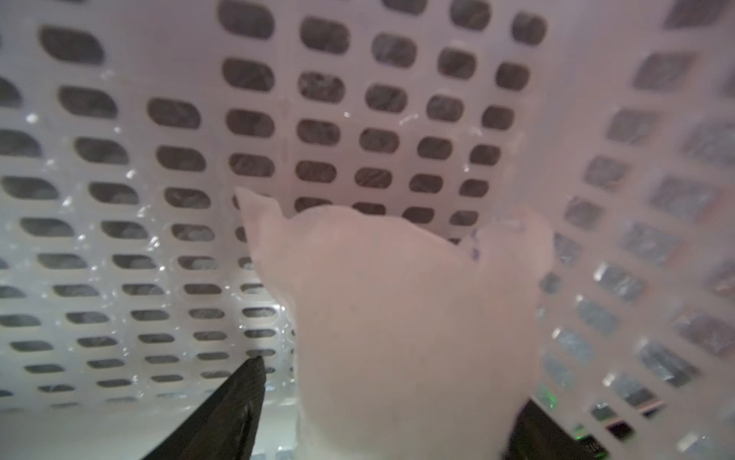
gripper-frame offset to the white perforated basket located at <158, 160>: Left: 5 cm, up: 7 cm, forward: 0 cm
